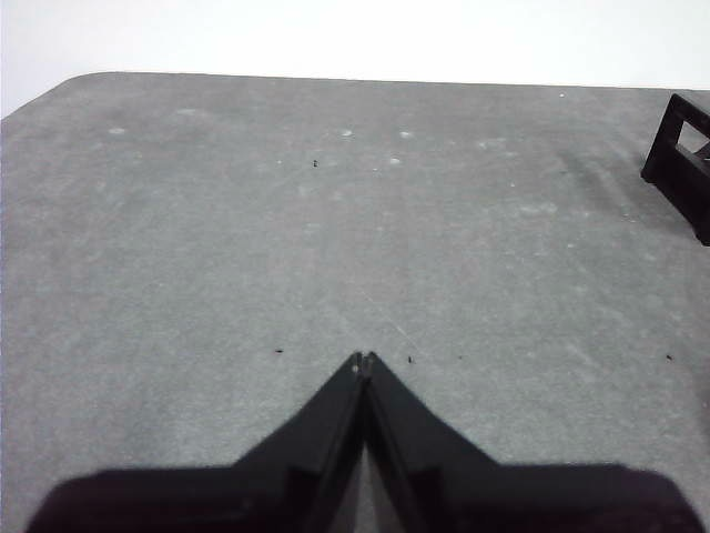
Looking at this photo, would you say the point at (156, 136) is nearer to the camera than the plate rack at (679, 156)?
nope
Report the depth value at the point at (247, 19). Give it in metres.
about 0.664 m
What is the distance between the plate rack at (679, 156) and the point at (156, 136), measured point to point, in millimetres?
about 493 mm
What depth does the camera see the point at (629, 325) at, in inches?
about 12.2 in
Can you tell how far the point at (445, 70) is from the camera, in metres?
about 0.705 m
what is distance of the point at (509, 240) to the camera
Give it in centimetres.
about 38.3 cm
